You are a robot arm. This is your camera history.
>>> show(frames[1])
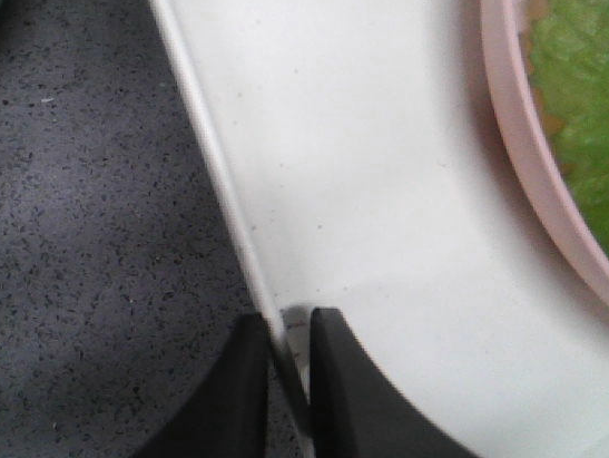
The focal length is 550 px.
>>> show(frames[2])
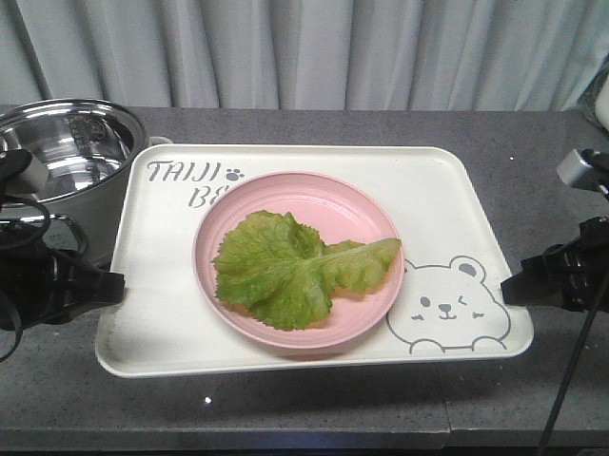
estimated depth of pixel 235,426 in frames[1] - 74 mm.
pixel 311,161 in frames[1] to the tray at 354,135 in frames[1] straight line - 15 mm.
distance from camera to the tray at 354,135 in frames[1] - 146 mm.
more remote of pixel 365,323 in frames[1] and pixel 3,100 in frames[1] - Pixel 3,100 in frames[1].
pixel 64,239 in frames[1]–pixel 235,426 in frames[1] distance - 190 mm.
